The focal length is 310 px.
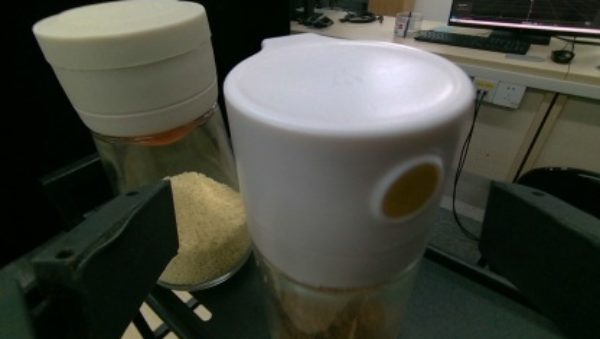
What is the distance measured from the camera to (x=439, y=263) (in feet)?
0.639

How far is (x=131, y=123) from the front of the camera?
0.131 metres

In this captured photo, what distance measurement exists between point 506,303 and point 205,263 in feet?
0.551

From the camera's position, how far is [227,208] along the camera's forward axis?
16.5 cm

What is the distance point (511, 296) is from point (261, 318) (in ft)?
0.458

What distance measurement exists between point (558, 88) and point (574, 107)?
102 mm

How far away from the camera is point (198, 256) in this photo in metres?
0.164

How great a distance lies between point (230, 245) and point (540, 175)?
2.734 ft

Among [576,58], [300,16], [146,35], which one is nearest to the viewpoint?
[146,35]

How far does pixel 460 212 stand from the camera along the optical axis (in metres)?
1.674

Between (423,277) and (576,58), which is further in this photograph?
(576,58)

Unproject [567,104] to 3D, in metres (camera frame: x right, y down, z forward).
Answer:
(1.112, -0.270, 1.294)

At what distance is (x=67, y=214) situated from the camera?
0.699 ft

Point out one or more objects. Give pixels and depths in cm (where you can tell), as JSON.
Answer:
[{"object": "pale-grain jar", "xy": [149, 142], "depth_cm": 13.6}, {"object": "brown-filled jar", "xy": [341, 214]}]

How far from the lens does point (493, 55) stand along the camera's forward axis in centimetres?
146.3

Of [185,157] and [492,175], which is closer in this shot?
[185,157]

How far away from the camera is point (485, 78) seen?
1.438 metres

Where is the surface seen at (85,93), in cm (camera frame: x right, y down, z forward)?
(-8.5, -3.0, 12.4)
